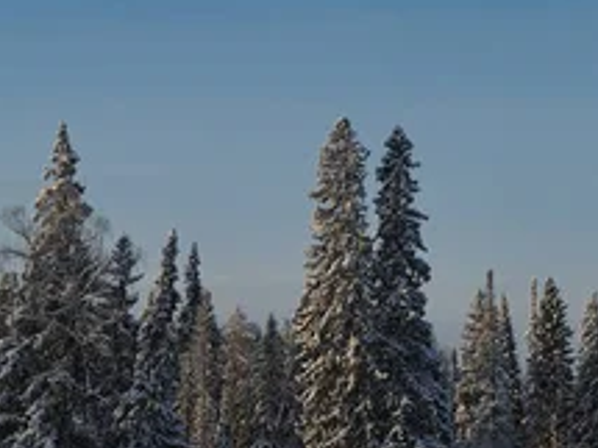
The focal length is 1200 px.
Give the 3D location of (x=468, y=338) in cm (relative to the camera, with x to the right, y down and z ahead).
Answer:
(1022, 687, 7131)

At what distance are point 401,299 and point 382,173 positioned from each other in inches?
168

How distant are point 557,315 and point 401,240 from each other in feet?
101

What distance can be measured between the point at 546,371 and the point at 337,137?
102ft

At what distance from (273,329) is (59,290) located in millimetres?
28835

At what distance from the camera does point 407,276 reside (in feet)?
123

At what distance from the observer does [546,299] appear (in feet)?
217

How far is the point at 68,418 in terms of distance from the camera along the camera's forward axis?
1491 inches

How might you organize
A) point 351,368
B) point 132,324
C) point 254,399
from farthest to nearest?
point 254,399 > point 132,324 > point 351,368

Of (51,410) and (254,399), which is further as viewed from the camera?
(254,399)

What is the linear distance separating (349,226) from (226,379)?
39138mm

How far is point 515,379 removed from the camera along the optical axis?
251ft

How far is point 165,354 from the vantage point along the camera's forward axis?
2172 inches

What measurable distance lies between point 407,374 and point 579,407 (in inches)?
1214

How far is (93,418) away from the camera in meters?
38.2

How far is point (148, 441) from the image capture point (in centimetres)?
4406

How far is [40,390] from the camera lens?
38.2 meters

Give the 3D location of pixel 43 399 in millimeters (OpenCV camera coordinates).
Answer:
(-7940, 5476, 37580)

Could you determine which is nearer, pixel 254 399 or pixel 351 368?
pixel 351 368

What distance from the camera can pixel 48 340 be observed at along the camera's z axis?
38.1 m

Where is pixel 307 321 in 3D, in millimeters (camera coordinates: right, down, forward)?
(301, 3276, 40032)

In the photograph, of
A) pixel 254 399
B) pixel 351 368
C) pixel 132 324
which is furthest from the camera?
pixel 254 399
